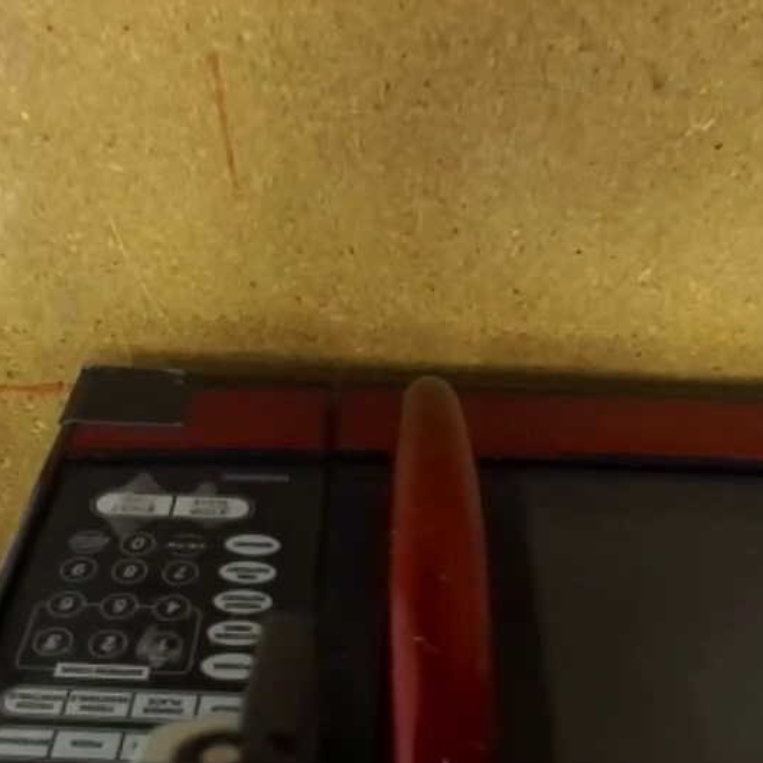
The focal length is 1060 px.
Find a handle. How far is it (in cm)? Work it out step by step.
Location: (440, 538)
Edge pixels: (390, 618), (488, 615)
Apparent size = sqrt((488 - 390)^2 + (618 - 615)^2) = 98 px
Actual size ≈ 2.5 cm
Distance from the camera = focal length * actual size / apparent size = 1060 * 2.5 / 98 = 27.0 cm
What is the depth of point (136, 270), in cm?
41.8
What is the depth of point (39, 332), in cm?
43.7
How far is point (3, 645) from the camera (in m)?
0.30
